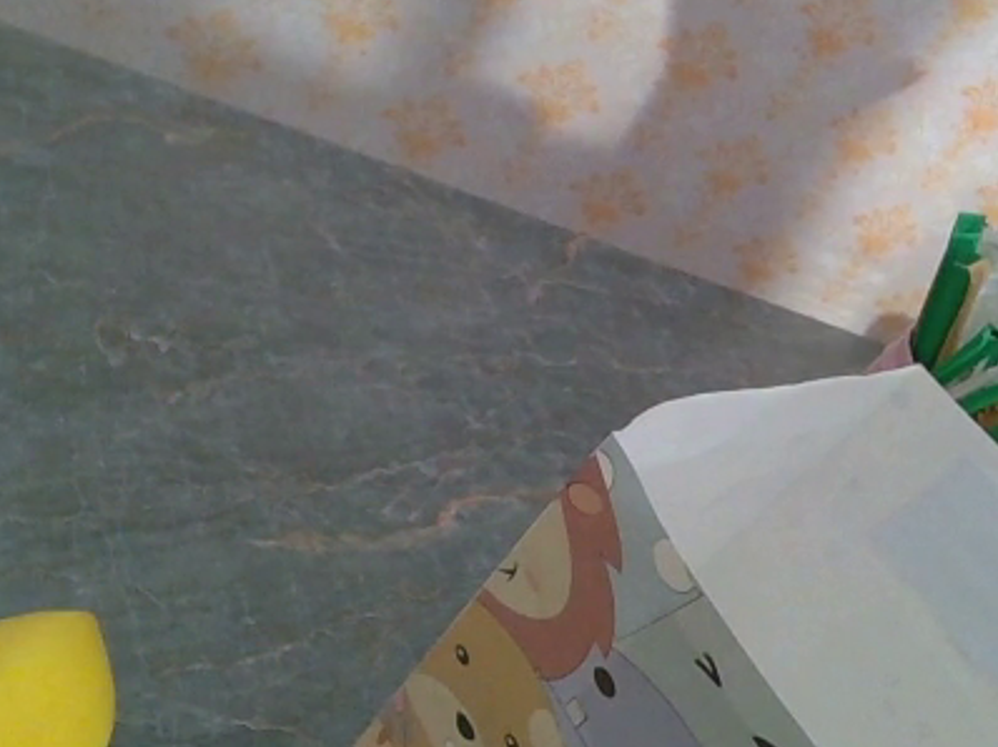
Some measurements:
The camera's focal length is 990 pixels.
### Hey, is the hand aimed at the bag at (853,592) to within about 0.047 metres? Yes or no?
no

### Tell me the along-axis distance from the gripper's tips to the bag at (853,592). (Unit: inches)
about 2.8 inches

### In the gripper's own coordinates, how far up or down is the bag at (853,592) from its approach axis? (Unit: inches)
2.5 inches down

